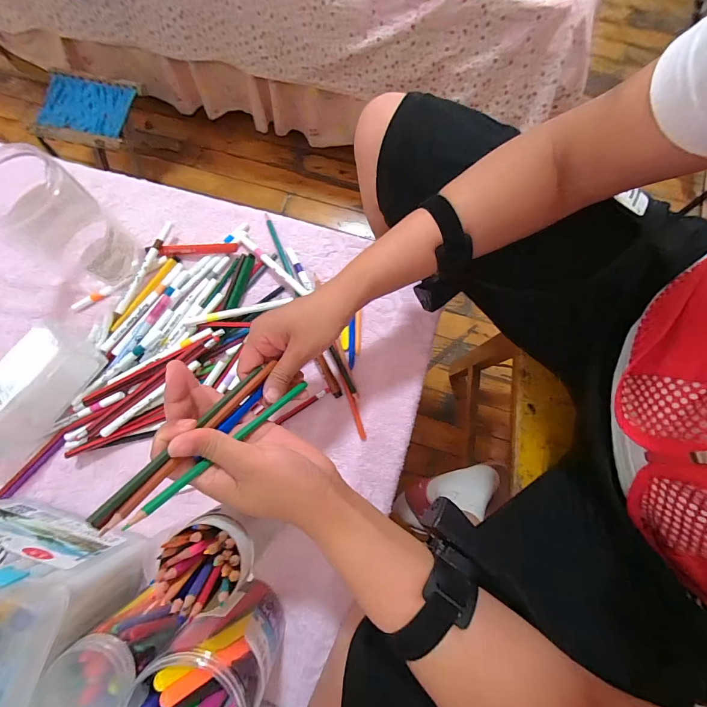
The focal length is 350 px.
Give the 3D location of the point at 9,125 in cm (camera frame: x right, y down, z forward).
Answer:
(-109.6, -72.8, 110.7)

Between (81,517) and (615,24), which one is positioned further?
(615,24)

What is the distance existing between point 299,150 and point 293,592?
1.123 metres

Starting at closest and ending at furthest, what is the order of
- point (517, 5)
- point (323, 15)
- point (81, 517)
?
point (81, 517) → point (517, 5) → point (323, 15)

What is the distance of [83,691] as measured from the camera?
0.291 m

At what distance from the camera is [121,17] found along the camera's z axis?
2.622 ft

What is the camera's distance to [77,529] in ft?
1.242

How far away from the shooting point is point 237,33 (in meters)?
0.747

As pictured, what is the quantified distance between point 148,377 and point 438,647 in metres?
0.399

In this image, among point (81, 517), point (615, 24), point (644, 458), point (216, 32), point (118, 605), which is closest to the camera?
point (644, 458)

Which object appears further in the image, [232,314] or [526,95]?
[526,95]

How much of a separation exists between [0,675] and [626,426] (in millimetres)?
525

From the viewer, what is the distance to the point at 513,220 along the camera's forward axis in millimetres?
322

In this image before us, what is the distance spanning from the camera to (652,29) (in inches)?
43.82

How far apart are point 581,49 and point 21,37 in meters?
1.361

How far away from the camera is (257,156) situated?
1072 mm

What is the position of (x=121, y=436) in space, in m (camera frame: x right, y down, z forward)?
(-0.281, 0.101, 0.420)

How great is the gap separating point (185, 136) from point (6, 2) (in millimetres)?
438

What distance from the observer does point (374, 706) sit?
307 millimetres

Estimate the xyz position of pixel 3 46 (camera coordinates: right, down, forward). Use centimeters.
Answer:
(-98.7, -86.7, 98.0)

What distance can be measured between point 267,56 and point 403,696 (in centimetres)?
110.0

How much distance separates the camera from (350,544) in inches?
9.75

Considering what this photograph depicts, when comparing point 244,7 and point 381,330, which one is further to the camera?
point 244,7
